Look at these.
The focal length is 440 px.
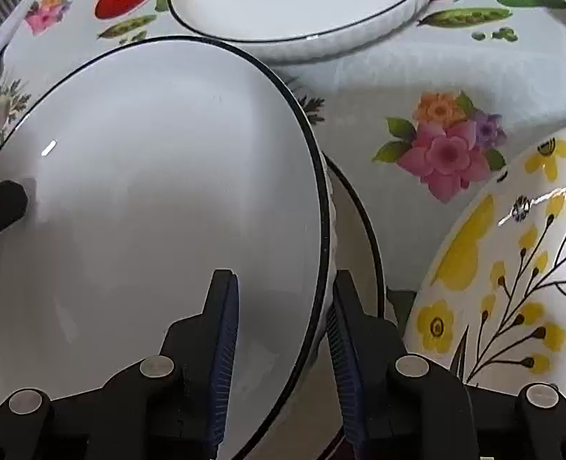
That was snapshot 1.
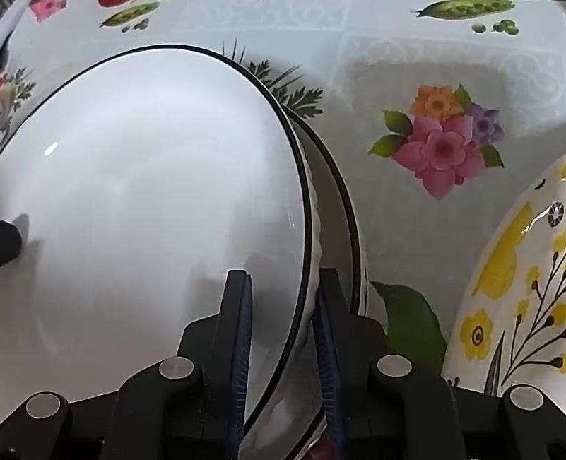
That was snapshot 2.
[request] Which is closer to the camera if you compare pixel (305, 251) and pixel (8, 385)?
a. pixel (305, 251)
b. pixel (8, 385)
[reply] a.
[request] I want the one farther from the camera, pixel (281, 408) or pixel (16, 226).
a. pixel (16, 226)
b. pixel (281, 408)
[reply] a.
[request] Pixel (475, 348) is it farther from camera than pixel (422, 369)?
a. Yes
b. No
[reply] a.
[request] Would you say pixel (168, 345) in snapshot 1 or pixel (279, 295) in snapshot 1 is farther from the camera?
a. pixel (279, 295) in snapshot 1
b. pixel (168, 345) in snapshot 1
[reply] a.
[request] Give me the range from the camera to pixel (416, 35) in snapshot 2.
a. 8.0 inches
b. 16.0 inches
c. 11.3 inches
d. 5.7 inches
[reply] a.
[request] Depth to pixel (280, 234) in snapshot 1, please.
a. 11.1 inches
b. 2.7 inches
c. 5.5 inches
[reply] c.
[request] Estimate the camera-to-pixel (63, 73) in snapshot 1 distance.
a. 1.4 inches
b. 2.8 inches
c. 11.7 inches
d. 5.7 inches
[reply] c.
